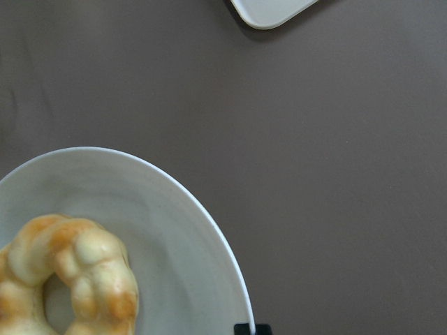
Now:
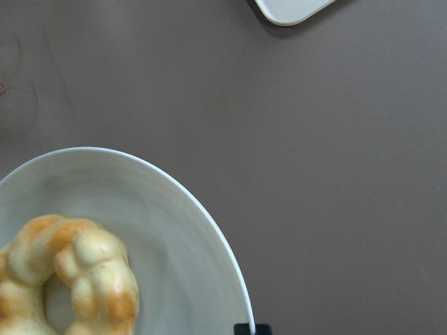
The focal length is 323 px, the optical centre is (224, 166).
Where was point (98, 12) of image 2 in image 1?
[76, 14]
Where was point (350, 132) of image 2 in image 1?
[329, 141]
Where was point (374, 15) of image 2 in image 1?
[355, 18]
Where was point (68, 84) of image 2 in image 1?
[47, 90]
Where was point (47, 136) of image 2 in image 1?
[26, 143]
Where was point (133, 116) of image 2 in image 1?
[110, 123]
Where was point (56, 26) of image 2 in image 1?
[34, 29]
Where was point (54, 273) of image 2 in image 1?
moved
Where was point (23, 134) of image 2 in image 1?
[2, 140]
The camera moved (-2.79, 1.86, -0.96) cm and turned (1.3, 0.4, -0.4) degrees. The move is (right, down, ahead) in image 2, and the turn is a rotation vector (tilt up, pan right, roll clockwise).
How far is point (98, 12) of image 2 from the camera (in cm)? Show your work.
Match in image 1: (76, 14)
Lens distortion: small
With the camera's turn undone = (76, 14) rotated by (-1.3, -0.4, 0.4) degrees = (76, 21)
Shift in x = 76 - 98 = -22 px
Pixels from centre = 76 - 224 = -148 px
Depth = (focal length * move right - pixels from centre * move ahead) / shift = (323 * (-2.79) - (-148) * (-0.96)) / (-22) = (-901.17 - 142.08) / (-22) = -1043.25 / (-22) = 47.4 cm
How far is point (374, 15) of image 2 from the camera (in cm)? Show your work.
Match in image 1: (355, 18)
Lens distortion: small
With the camera's turn undone = (355, 18) rotated by (-1.3, -0.4, 0.4) degrees = (352, 28)
Shift in x = 352 - 374 = -22 px
Pixels from centre = 352 - 224 = 128 px
Depth = (focal length * move right - pixels from centre * move ahead) / shift = (323 * (-2.79) - 128 * (-0.96)) / (-22) = (-901.17 - (-122.88)) / (-22) = -778.29 / (-22) = 35.4 cm
